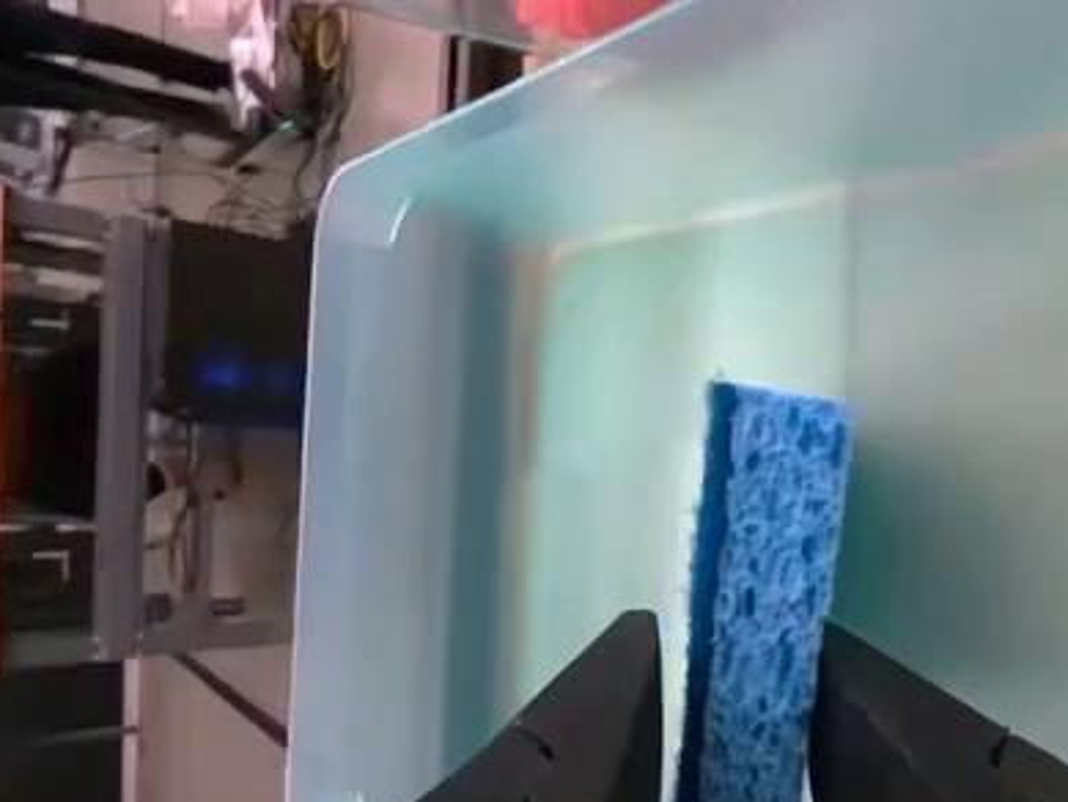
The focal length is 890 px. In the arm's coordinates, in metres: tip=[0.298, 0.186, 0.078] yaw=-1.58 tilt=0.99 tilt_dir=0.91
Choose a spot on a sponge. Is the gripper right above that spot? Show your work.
Sponge: pixel (761, 660)
Where the gripper would land: (1040, 660)
Error right in the image ≈ 0.011 m (measured in the arm's xy plane; from this camera angle, the point appears left of the landing spot)
Error up in the image ≈ 0.000 m
Image right, in the arm's axes = (cos(yaw), sin(yaw)) = (cos(-1.58), sin(-1.58)) = (-0.009, -1.000)
Image up, in the arm's axes = (-sin(yaw), cos(yaw)) = (1.000, -0.009)
Move = error right * image right + error up * image up = 0.011 * (-0.009, -1.000) + 0.000 * (1.000, -0.009) = (0.000, -0.011) m
Target = tip + move = (0.298, 0.186) + (0.000, -0.011) = (0.298, 0.175) m
Distance to move = sqrt(0.000^2 + (-0.011)^2) = 0.011 m
Lined up (within 0.02 m)? 0.011 < 0.02, so yes
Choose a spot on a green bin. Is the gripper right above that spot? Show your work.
Green bin: pixel (429, 413)
Where the gripper would land: (1040, 660)
Error right in the image ≈ -0.159 m
Error up in the image ≈ 0.075 m
Image right, in the arm's axes = (cos(yaw), sin(yaw)) = (cos(-1.58), sin(-1.58)) = (-0.009, -1.000)
Image up, in the arm's axes = (-sin(yaw), cos(yaw)) = (1.000, -0.009)
Move = error right * image right + error up * image up = -0.159 * (-0.009, -1.000) + 0.075 * (1.000, -0.009) = (0.076, 0.158) m
Target = tip + move = (0.298, 0.186) + (0.076, 0.158) = (0.374, 0.344) m
Distance to move = sqrt(0.076^2 + 0.158^2) = 0.175 m
Lined up (within 0.02 m)? 0.175 >= 0.02, so no
